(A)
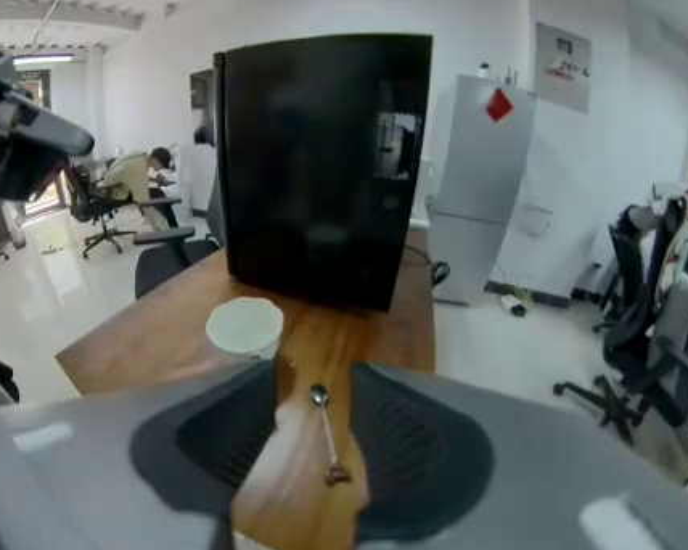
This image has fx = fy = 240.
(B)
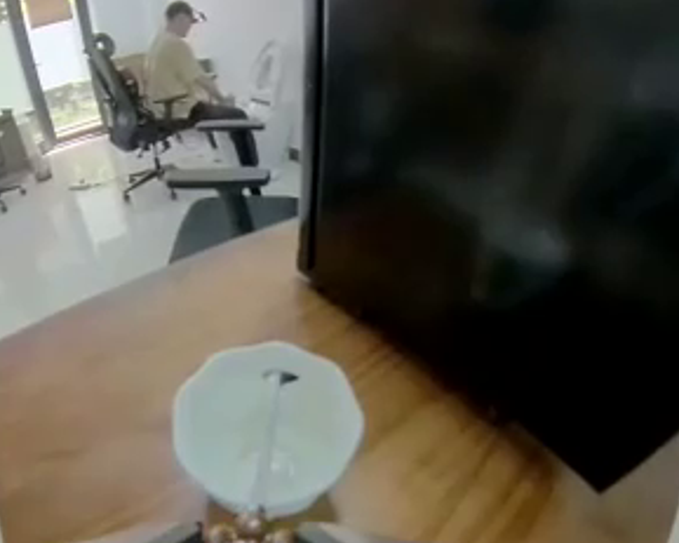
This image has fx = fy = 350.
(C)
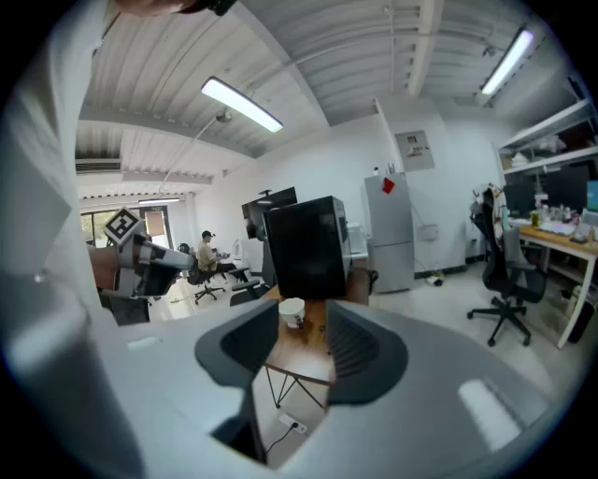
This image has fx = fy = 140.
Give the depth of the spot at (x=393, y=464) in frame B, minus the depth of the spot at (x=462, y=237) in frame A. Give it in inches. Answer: -50
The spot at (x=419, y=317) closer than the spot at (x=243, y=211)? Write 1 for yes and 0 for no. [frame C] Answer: 1
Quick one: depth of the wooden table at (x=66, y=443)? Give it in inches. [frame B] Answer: 8
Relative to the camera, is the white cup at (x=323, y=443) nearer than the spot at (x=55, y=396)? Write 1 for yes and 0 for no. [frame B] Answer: 1
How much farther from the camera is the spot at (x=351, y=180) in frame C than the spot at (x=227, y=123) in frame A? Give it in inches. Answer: 66
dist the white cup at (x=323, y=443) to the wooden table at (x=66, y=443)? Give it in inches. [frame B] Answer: 8
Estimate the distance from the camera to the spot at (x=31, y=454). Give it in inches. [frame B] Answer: 8
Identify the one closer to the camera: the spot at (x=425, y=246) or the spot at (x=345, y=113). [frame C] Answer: spot at (x=425, y=246)
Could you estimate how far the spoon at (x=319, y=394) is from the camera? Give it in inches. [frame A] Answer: 13
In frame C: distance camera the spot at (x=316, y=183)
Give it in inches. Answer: 90
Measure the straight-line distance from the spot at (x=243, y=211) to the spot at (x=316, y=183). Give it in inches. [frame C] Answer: 59
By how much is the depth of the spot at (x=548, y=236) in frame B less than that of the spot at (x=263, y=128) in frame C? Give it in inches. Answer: 72
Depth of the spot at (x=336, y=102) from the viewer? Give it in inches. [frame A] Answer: 12
